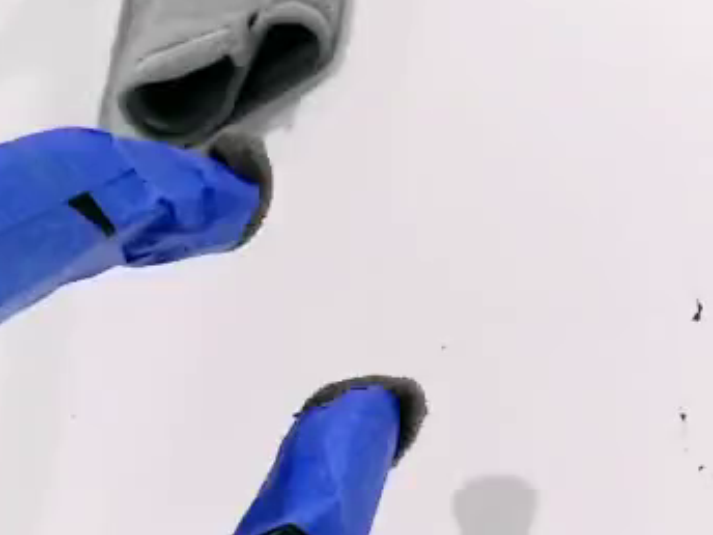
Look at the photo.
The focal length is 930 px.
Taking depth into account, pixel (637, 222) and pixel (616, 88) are 1.1 inches apart.
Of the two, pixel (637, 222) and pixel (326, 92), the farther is pixel (326, 92).
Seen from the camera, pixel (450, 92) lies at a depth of 7.5 inches.
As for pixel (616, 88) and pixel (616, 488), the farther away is pixel (616, 88).
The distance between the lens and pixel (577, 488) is 5.7 inches.
